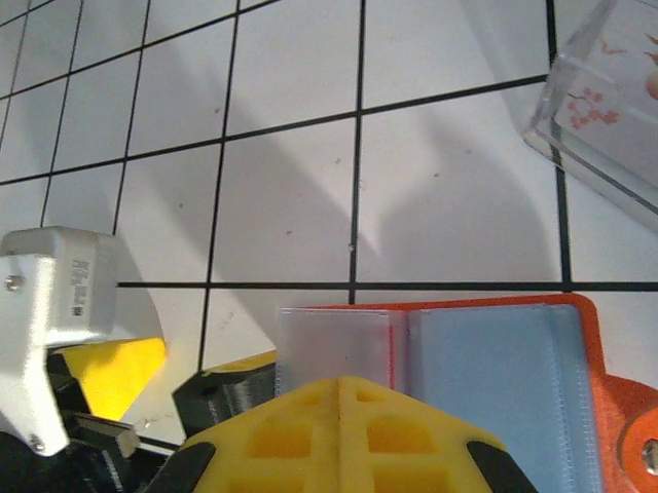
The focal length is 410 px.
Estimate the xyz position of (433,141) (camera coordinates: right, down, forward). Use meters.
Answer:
(0.055, -0.057, 0.211)

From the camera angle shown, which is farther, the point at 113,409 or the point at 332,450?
the point at 113,409

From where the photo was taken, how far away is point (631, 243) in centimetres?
16.5

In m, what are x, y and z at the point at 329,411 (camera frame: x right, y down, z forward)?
(0.000, 0.029, 0.073)

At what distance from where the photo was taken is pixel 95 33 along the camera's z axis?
376mm

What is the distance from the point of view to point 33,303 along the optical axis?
134 mm

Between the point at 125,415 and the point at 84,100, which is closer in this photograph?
the point at 125,415

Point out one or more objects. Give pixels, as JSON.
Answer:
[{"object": "pale frosted sheet", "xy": [334, 344]}]

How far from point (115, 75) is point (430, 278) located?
0.324m

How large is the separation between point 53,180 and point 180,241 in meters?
0.177

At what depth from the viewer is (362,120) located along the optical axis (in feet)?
0.763

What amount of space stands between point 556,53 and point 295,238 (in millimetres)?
162

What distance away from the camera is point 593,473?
0.501ft

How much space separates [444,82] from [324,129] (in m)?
0.072

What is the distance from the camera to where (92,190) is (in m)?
0.333

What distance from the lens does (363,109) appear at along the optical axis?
0.234m

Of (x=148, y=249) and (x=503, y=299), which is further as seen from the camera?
(x=148, y=249)

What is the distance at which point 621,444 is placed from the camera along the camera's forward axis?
0.505 ft
